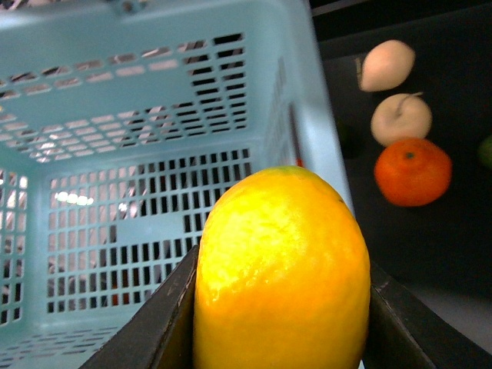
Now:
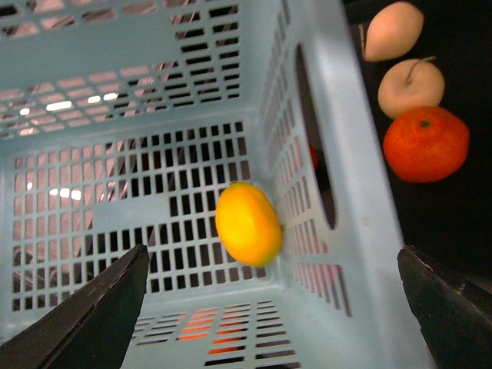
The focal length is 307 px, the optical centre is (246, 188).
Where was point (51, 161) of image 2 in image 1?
[81, 182]
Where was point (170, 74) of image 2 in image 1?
[185, 111]
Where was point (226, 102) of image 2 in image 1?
[234, 132]
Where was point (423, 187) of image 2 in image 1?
[410, 211]
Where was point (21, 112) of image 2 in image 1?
[59, 142]
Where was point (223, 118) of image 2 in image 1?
[231, 145]
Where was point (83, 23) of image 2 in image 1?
[117, 77]
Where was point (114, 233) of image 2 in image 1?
[135, 246]
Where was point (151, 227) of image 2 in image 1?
[168, 242]
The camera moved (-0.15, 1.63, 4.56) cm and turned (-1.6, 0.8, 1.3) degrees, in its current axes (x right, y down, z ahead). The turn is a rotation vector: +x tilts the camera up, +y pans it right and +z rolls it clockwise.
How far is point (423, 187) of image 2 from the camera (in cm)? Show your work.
Match in image 1: (410, 211)
Lens distortion: small
Without the rotation = (410, 211) rotated by (1.6, -0.8, -1.3) degrees = (405, 199)
Disparity in x = 405 − 423 = -18 px
Pixels from centre = 405 − 246 = 159 px
Depth = (focal length × move right − pixels from centre × move ahead) / disparity = (307 × (-0.15) − 159 × 4.56) / (-18) = (-46.05 − 725.04) / (-18) = -771.09 / (-18) = 42.8 cm
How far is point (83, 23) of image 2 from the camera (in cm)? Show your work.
Match in image 1: (117, 77)
Lens distortion: small
Without the rotation = (117, 77) rotated by (1.6, -0.8, -1.3) degrees = (108, 70)
Disparity in y = 70 − 23 = 47 px
Pixels from centre = 70 − 188 = -118 px
Depth = (focal length × move down − pixels from centre × move ahead) / disparity = (307 × 1.63 − (-118) × 4.56) / 47 = (500.41 − (-538.08)) / 47 = 1038.49 / 47 = 22.1 cm
